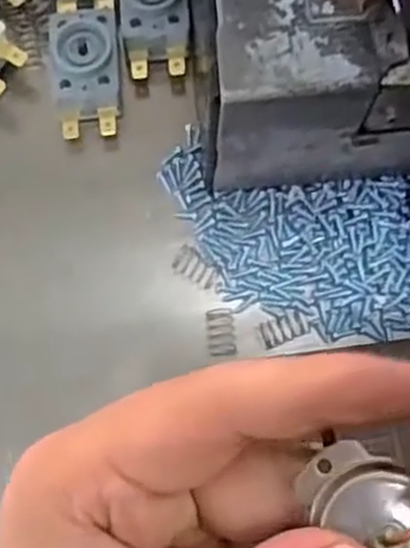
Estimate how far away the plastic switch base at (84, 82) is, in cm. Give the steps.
Edges: (90, 8), (102, 136)
True size ≈ 5.0 cm
Size in the image = sqrt((102 - 90)^2 + (136 - 8)^2) = 129 px
Focal length ≈ 740 px
Depth = focal length * true size / size in the image = 740 * 5.0 / 129 = 28.7 cm
